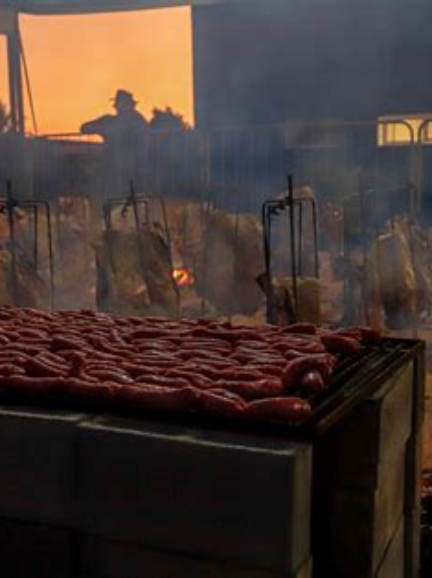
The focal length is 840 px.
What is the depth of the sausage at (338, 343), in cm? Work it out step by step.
Opposite edges: (321, 342), (360, 344)
Actual size ≈ 18.6 cm
Apparent size = √((360 − 321)² + (344 − 342)²) = 39 px
Depth = focal length × actual size ÷ apparent size = 840 × 18.6 ÷ 39 = 400.6 cm
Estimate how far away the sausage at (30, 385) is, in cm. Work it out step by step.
Opposite edges: (4, 383), (63, 385)
Actual size ≈ 22.4 cm
Apparent size = √((63 − 4)² + (385 − 383)²) = 59 px
Depth = focal length × actual size ÷ apparent size = 840 × 22.4 ÷ 59 = 318.9 cm
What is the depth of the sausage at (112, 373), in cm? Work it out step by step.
Opposite edges: (85, 371), (133, 378)
Actual size ≈ 19.2 cm
Apparent size = √((133 − 85)² + (378 − 371)²) = 49 px
Depth = focal length × actual size ÷ apparent size = 840 × 19.2 ÷ 49 = 329.1 cm
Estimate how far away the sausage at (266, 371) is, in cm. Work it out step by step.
Opposite edges: (240, 369), (284, 367)
Actual size ≈ 18.4 cm
Apparent size = √((284 − 240)² + (369 − 367)²) = 44 px
Depth = focal length × actual size ÷ apparent size = 840 × 18.4 ÷ 44 = 351.3 cm
